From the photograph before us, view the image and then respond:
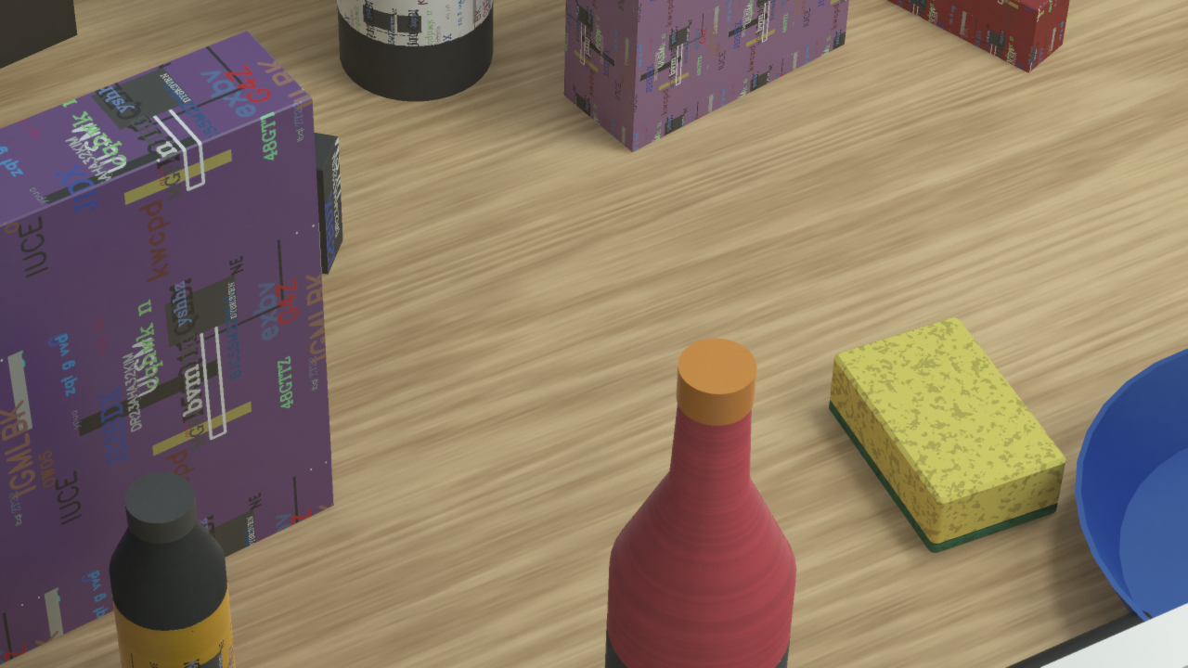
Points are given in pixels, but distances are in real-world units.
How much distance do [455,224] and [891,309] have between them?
24.0 centimetres

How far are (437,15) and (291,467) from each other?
32.9 centimetres

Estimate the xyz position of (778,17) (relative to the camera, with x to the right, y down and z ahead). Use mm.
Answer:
(103, -177, 1734)

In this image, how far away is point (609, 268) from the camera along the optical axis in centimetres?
165.2

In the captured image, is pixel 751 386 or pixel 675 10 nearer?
pixel 751 386

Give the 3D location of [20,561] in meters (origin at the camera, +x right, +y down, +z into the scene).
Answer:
(-0.261, 0.104, 1.413)

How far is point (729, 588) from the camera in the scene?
1223 millimetres

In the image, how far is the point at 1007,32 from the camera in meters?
1.769

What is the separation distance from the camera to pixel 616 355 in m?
1.606

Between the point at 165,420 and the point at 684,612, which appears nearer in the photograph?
the point at 684,612

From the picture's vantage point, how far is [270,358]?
1.430 metres

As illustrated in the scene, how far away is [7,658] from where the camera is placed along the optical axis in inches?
57.06

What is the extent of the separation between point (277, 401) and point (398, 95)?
0.339 meters

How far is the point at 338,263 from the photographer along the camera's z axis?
1.650 m

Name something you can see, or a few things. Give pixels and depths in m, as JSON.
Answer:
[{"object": "sponge", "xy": [946, 434], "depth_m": 1.517}]

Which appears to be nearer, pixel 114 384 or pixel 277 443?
pixel 114 384

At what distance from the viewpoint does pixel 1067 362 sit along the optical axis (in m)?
1.610

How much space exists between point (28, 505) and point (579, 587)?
27.0cm
